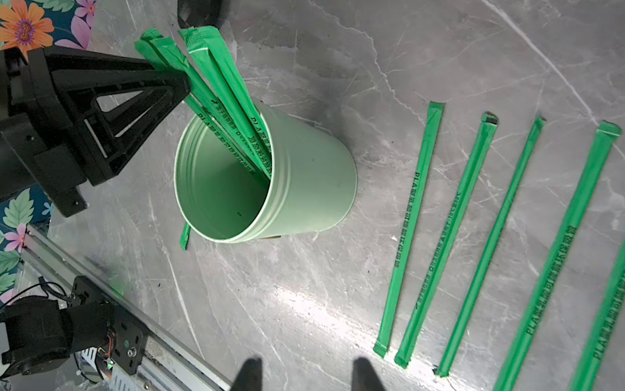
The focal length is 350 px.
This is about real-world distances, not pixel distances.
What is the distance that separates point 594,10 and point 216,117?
0.313 metres

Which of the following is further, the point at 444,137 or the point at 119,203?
the point at 119,203

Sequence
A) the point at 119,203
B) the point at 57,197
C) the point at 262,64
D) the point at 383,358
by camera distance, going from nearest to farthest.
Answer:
the point at 57,197 < the point at 383,358 < the point at 262,64 < the point at 119,203

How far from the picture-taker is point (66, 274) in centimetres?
62.9

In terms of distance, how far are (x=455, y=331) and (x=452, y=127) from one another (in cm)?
17.3

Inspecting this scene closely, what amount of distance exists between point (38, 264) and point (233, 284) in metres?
0.511

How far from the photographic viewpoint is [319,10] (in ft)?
1.323

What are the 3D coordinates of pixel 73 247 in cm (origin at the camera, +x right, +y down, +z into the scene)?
(-44.2, 8.9, 62.2)

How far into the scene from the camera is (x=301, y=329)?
398 mm

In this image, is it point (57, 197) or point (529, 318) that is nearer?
point (57, 197)

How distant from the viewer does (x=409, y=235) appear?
34.2cm

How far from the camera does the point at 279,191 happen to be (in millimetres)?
246

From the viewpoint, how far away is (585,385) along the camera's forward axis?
281 mm

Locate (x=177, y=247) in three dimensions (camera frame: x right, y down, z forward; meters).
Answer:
(-0.195, 0.069, 0.496)

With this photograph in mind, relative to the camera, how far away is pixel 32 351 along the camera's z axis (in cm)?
43.6

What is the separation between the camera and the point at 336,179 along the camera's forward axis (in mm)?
330

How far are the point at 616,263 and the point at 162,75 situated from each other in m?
0.355

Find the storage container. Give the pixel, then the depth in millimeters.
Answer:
(314, 184), 291 millimeters
